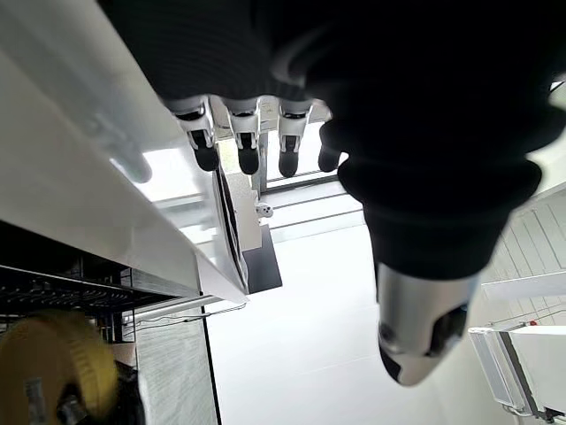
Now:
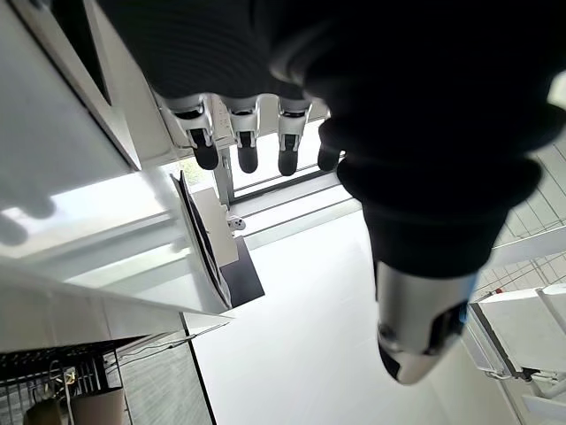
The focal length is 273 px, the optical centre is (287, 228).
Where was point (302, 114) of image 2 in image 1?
on the gripper
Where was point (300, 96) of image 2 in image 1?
on the gripper
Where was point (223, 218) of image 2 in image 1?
[252, 202]
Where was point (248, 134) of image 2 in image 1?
on the gripper
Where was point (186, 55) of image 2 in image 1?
on the gripper
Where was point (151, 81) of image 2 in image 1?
on the gripper
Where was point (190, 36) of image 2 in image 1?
on the gripper
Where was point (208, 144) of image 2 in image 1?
on the gripper
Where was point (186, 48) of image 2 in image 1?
on the gripper
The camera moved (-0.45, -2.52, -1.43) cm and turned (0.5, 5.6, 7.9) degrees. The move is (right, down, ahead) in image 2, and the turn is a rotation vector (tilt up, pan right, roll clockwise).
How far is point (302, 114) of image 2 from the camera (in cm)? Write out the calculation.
In image 1: it moves with the camera, so can't triangulate
Estimated depth ≈ 14.1 cm
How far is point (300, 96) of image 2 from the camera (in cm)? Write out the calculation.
In image 1: it moves with the camera, so can't triangulate
Estimated depth ≈ 11.0 cm
